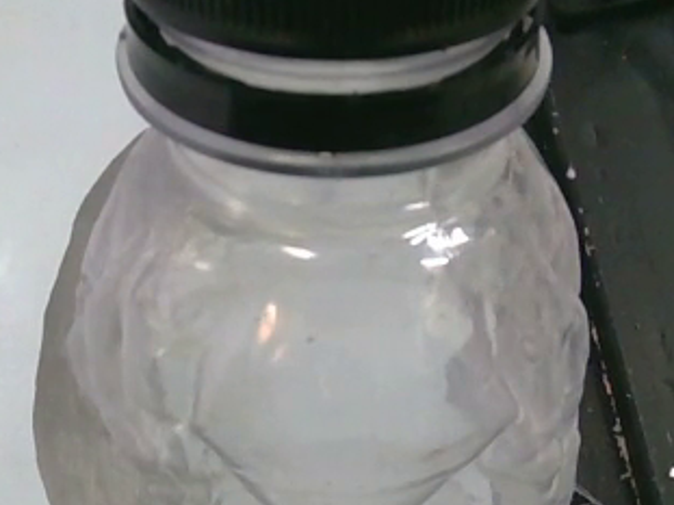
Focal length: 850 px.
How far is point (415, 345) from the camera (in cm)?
7.3
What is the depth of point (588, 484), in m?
0.274
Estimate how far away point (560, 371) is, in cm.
8.6
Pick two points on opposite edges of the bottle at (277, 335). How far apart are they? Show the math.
Actual span ≈ 5.7 cm
Edge pixels: (44, 335), (586, 335)
Span in the image = 586 − 44 = 542 px
